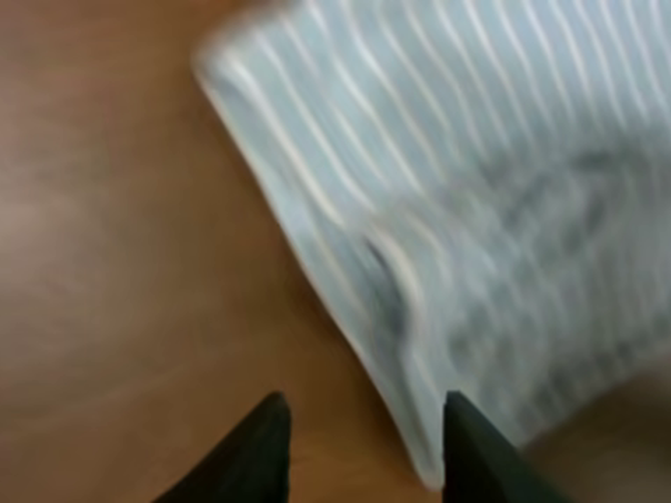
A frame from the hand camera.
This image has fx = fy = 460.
With the gripper as reference, the striped cloth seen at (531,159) sits to the right.
The gripper's vertical error to the striped cloth, expressed in its own frame, is 0.028 metres up.
